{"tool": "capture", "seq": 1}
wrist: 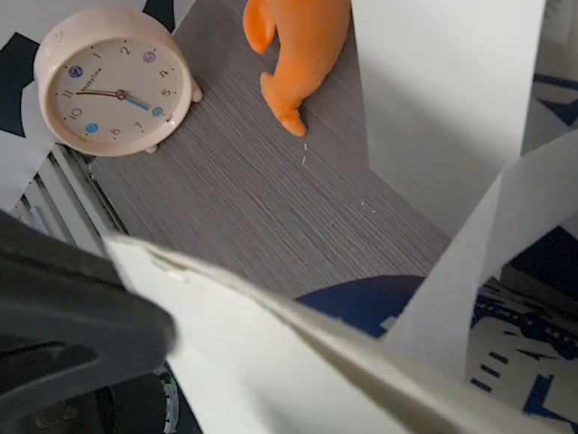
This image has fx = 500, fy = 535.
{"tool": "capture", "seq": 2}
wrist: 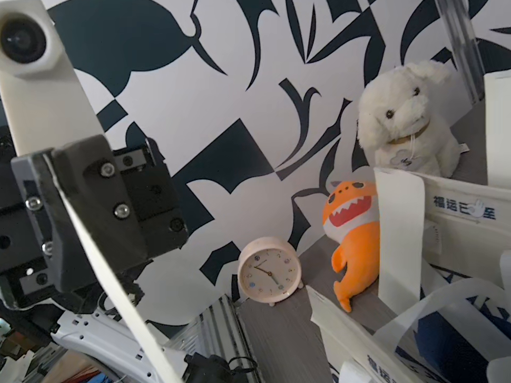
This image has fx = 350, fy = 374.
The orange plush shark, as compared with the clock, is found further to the right in the image.
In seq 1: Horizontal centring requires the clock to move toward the right.
